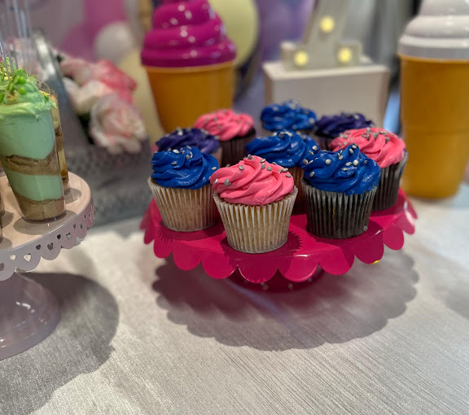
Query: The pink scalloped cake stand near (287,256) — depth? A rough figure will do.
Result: 64cm.
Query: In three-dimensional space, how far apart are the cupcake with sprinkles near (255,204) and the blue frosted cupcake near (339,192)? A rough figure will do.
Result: 7cm.
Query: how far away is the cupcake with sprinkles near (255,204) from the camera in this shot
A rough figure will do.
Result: 63cm.
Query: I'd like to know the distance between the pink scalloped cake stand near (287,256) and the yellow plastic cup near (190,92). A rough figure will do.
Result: 35cm.
